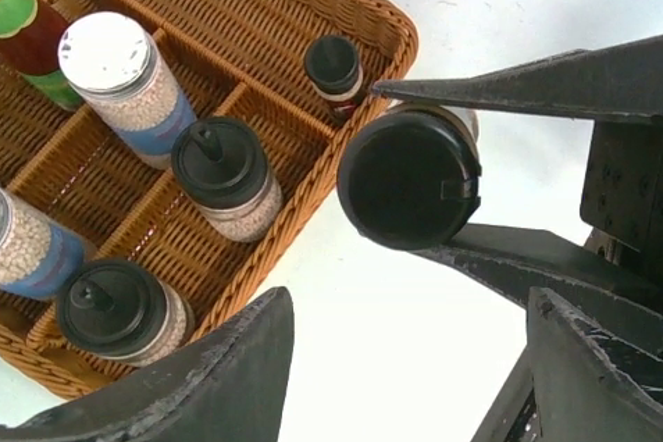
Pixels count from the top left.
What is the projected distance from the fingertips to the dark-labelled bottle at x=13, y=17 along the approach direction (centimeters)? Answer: 27.2 cm
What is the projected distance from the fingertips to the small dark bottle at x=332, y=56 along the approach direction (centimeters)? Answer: 29.5 cm
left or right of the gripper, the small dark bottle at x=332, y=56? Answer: left
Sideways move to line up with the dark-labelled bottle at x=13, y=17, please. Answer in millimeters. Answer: left: 261 mm
